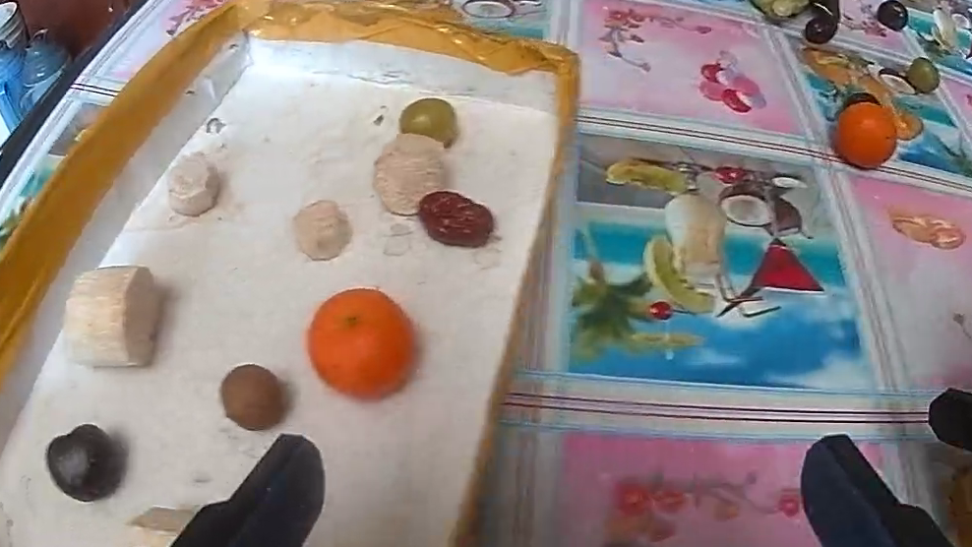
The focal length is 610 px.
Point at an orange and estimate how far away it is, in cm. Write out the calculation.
Position in the image: (359, 343)
Opposite edges: (336, 294), (387, 395)
Apparent span = sqrt((387 - 336)^2 + (395 - 294)^2) = 113 px
Physical span ≈ 3.5 cm
Depth = focal length * physical span / apparent span = 610 * 3.5 / 113 = 18.9 cm
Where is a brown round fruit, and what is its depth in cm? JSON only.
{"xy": [250, 392], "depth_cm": 16.8}
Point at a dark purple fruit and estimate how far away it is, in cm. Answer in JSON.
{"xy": [86, 462], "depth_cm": 14.3}
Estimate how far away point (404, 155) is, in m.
0.225
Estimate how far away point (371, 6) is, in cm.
26.1
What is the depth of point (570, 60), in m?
0.255
